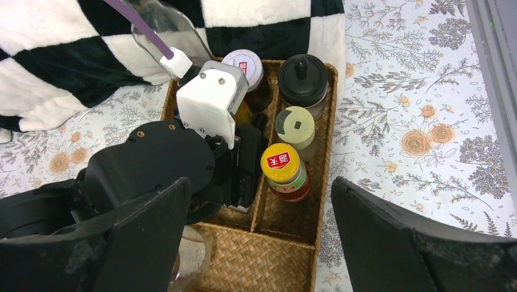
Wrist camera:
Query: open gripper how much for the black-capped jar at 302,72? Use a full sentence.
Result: A grasp on the black-capped jar at 302,72 requires a jaw opening of about 2.4 inches.
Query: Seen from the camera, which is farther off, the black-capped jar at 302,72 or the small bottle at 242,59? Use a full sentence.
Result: Of the pair the black-capped jar at 302,72 and the small bottle at 242,59, the one farther out is the small bottle.
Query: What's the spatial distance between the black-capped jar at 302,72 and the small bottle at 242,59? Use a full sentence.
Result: The distance separating the black-capped jar at 302,72 and the small bottle at 242,59 is roughly 3.7 inches.
